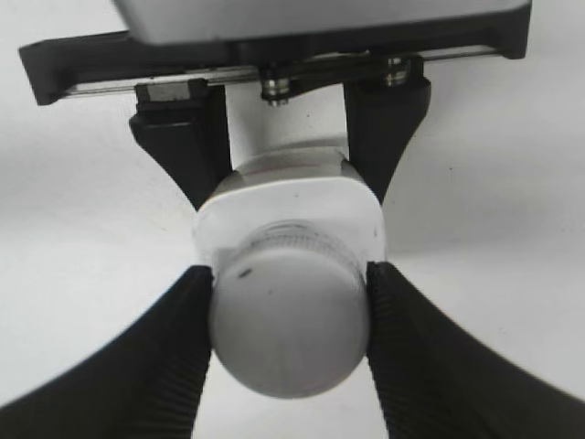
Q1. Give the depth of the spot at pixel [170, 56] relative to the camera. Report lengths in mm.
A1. I'd say 132 mm.

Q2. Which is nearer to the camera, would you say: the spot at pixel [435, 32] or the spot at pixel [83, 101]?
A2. The spot at pixel [435, 32] sits closer.

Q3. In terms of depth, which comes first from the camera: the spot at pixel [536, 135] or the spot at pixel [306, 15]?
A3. The spot at pixel [306, 15], I think.

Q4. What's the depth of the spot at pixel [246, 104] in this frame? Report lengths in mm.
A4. That's 225 mm.

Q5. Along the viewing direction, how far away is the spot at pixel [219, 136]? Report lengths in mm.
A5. About 165 mm.

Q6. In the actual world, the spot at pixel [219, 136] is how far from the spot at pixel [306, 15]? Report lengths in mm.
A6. That's roughly 103 mm.

